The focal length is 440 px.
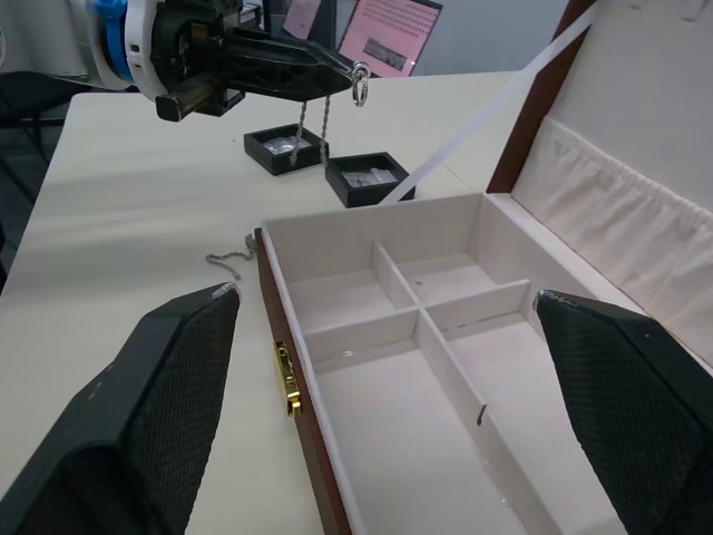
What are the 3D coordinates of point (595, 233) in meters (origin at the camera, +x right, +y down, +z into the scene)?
(0.146, -0.019, 0.260)

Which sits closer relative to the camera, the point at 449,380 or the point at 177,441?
the point at 177,441

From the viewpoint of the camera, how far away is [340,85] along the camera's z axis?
0.804 ft

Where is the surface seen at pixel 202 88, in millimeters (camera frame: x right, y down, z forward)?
(-85, -98, 243)

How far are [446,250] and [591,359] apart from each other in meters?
0.25

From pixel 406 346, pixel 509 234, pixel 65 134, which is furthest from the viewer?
pixel 65 134

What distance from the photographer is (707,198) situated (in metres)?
0.21

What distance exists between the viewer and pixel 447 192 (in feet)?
1.43

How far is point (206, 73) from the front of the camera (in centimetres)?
25.1

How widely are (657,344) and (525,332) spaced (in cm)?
22.1

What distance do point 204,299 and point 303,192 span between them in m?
0.34

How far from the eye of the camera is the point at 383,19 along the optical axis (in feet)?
3.61

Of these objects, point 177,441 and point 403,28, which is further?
point 403,28

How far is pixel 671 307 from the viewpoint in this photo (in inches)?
8.72

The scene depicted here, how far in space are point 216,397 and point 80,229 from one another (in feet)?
1.11

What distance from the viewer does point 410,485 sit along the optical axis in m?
0.20

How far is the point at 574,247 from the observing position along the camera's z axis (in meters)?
0.28

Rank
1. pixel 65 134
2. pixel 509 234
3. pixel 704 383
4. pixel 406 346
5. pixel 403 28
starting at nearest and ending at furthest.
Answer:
pixel 704 383, pixel 406 346, pixel 509 234, pixel 65 134, pixel 403 28

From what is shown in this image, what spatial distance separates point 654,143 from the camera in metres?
0.23

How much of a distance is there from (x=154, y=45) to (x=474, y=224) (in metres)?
0.23

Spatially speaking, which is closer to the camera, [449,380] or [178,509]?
[178,509]

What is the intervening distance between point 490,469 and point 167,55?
0.27 m

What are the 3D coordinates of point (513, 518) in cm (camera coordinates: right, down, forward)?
(7.1, 11.4, 19.3)
